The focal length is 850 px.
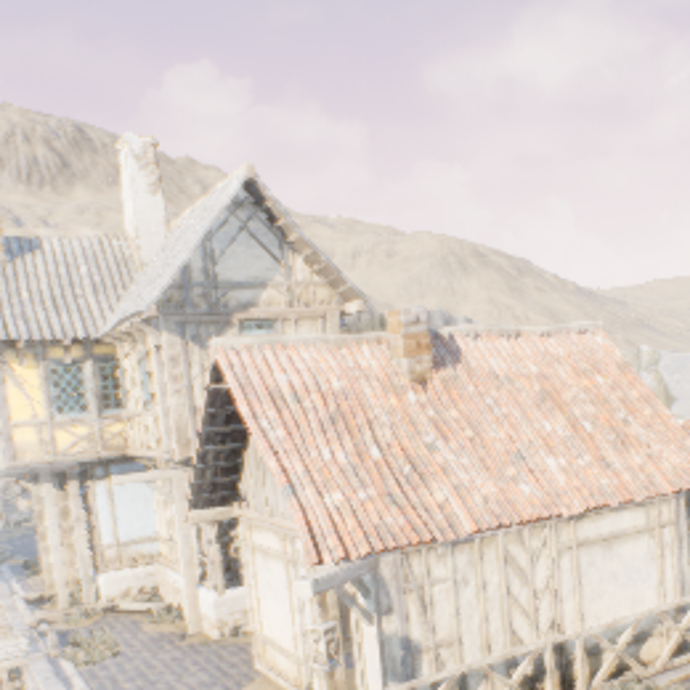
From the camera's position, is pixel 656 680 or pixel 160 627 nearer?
pixel 656 680

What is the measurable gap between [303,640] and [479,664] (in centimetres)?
353

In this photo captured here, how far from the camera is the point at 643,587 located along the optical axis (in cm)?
1304

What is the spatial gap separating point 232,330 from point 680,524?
34.5 feet

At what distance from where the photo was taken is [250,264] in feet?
65.3

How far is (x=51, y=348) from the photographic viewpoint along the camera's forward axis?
2233cm

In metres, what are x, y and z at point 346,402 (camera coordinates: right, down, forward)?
(0.08, 0.96, 13.15)

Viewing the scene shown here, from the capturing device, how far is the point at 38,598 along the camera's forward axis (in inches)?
962

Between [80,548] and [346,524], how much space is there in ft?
43.9

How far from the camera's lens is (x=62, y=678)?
16.8 meters

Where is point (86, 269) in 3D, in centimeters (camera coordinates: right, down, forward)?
(-653, -172, 2399)

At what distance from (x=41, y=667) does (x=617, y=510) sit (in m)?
12.0

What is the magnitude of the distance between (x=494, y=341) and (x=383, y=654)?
21.4 ft

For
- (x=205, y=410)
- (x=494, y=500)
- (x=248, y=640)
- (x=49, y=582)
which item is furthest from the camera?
(x=49, y=582)

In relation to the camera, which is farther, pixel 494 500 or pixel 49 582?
pixel 49 582

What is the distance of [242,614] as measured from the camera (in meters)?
18.8

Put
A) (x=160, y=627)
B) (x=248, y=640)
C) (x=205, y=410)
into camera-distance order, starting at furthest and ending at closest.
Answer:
(x=160, y=627)
(x=248, y=640)
(x=205, y=410)

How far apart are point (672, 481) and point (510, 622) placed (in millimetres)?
3903

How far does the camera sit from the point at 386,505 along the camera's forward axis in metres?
11.7

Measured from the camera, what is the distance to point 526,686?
11.9 m

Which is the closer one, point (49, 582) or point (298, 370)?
point (298, 370)

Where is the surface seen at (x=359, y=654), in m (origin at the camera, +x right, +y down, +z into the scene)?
(0.22, 4.44, 11.68)

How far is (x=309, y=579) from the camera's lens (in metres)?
10.0
